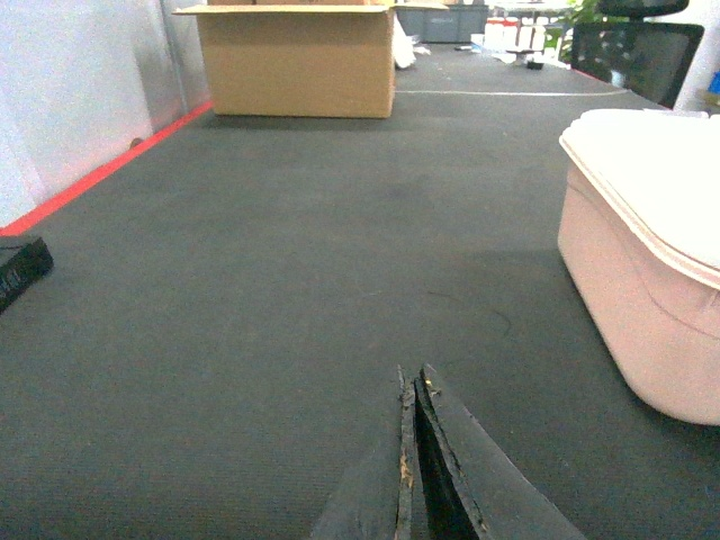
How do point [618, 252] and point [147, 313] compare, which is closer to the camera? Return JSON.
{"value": "point [618, 252]"}
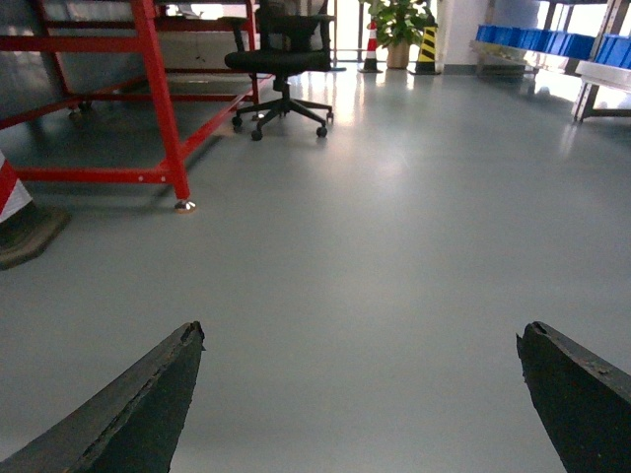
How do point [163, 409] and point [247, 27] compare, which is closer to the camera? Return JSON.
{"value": "point [163, 409]"}
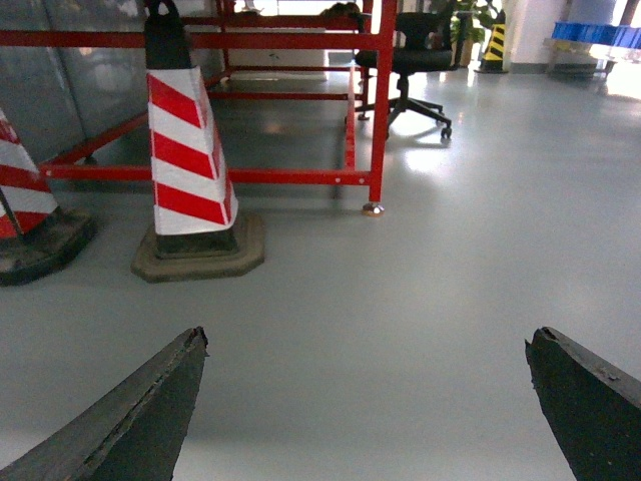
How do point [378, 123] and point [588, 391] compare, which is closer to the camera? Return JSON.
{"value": "point [588, 391]"}
